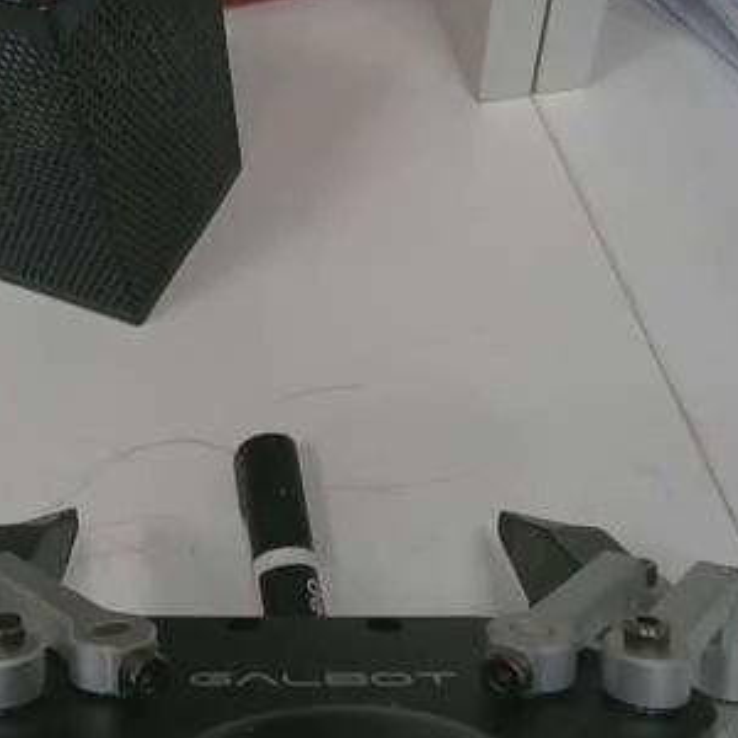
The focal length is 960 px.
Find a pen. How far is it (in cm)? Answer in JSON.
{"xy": [271, 500], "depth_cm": 22.3}
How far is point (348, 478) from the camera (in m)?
0.24
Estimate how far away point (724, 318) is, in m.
0.26
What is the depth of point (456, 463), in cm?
23.9
